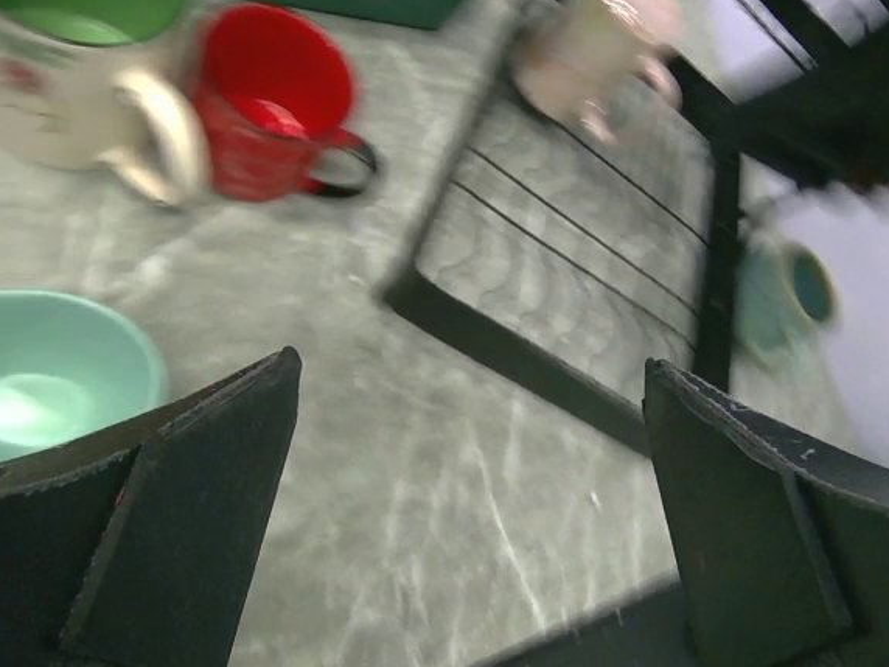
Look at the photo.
The light teal cup @ (62, 380) sits 28 centimeters from the camera.
To center on the light teal cup @ (62, 380), the arm must translate left.
